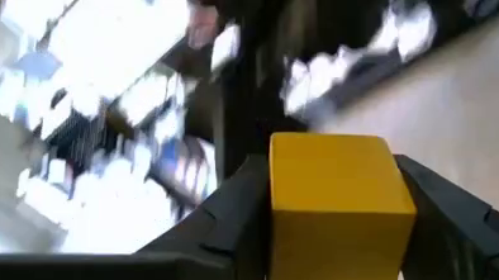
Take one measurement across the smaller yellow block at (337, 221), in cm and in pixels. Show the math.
Actual size ≈ 2.9 cm
Edge pixels: (273, 220), (414, 223)
Apparent size = √((414 - 273)² + (223 - 220)²) = 141 px
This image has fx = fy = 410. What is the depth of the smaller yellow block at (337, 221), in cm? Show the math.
Depth = focal length × actual size / apparent size = 410 × 2.9 / 141 = 8.4 cm
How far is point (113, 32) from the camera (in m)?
3.447
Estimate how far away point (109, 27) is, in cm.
343.5
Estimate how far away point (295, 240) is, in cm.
8.1
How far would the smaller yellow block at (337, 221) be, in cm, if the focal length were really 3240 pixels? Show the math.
Depth = focal length × actual size / apparent size = 3240 × 2.9 / 141 = 66.6 cm
